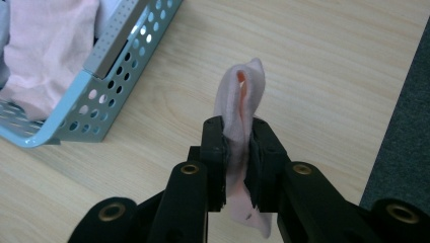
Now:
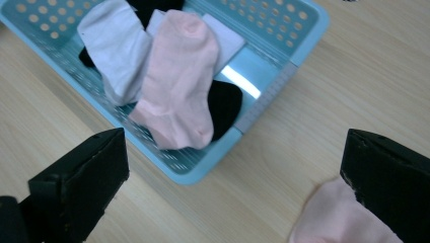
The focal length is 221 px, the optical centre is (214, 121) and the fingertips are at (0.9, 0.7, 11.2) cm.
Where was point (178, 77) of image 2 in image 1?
[49, 42]
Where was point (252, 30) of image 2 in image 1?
out of view
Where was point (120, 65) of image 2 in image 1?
out of view
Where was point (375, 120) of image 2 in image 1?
[283, 39]
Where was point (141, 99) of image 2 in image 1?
[12, 75]
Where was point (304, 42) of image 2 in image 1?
out of view
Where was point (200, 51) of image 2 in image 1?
[75, 8]
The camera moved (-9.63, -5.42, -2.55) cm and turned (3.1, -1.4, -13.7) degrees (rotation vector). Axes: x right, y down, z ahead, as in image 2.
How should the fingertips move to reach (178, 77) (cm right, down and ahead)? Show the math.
Same point in image 1: (49, 42)
Lens distortion: small
With the camera's turn undone = (49, 42) rotated by (-3.1, 1.4, 13.7) degrees = (82, 22)
Disparity in x = 82 - 178 = -96 px
Pixels from centre = 82 - 214 = -132 px
Depth = (focal length × move right - pixels from centre × move ahead) / disparity = (221 × (-9.63) - (-132) × (-2.55)) / (-96) = (-2128.23 - 336.6) / (-96) = -2464.83 / (-96) = 25.7 cm
Right of the camera = (x - centre x) × depth / focal length = (178 - 214) × 25.7 / 221 = -4.2 cm
Down from the camera = (y - centre y) × depth / focal length = (77 - 121) × 25.7 / 221 = -5.1 cm
From the fingertips = (right, down, depth) - fingertips = (-4.2, -5.1, 25.7) - (0.9, 0.7, 11.2) = (-5.1, -5.8, 14.5) cm
Would the fingertips close on that exact spot? no
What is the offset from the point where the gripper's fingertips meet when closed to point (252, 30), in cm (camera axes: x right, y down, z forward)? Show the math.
Same point in image 1: out of view, so can't triangulate
Depth ≈ 29.4 cm
Right of the camera = (x - centre x) × depth / focal length = (252 - 214) × 29.4 / 221 = 5.1 cm
Down from the camera = (y - centre y) × depth / focal length = (30 - 121) × 29.4 / 221 = -12.1 cm
From the fingertips = (right, down, depth) - fingertips = (5.1, -12.1, 29.4) - (0.9, 0.7, 11.2) = (4.2, -12.8, 18.2) cm
Would the fingertips close on that exact spot? no
